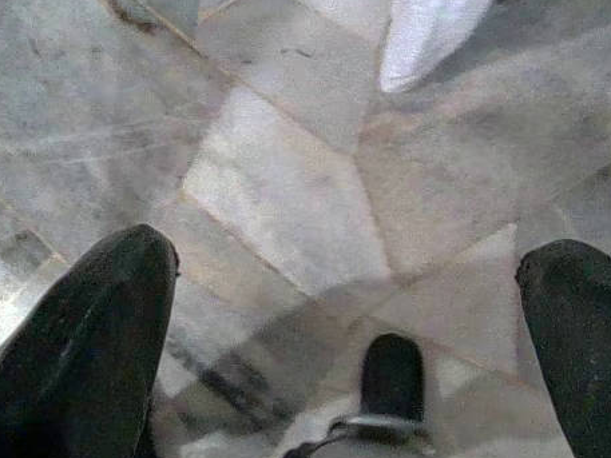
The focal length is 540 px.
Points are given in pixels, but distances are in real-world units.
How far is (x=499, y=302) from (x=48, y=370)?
60.2 cm

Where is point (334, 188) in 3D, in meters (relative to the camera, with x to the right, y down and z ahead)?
(0.034, -0.047, 0.640)

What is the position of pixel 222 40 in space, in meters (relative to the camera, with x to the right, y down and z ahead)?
(-0.103, -0.232, 0.675)

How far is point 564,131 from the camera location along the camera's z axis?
2.002ft

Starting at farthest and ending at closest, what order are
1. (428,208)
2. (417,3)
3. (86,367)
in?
(428,208) → (417,3) → (86,367)

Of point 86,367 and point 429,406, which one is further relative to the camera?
point 429,406

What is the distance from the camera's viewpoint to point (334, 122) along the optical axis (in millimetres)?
647

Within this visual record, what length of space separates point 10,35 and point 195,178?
323 millimetres

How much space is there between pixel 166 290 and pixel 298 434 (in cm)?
57.0

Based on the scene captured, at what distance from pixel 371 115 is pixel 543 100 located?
7.66 inches

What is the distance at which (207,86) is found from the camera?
672 mm

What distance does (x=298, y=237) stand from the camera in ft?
2.103

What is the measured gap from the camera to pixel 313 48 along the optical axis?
65.9 cm

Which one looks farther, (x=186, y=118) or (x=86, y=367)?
(x=186, y=118)

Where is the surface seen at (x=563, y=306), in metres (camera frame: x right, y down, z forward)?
(0.041, 0.012, 0.086)

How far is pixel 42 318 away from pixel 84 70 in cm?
70.7

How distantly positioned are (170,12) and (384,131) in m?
0.310

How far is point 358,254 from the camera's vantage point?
0.630 meters

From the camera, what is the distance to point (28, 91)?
2.303ft

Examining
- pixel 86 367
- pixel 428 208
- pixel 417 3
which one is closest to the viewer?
pixel 86 367

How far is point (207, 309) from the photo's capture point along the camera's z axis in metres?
0.647

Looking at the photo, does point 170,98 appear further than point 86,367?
Yes

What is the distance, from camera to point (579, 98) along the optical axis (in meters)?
0.611
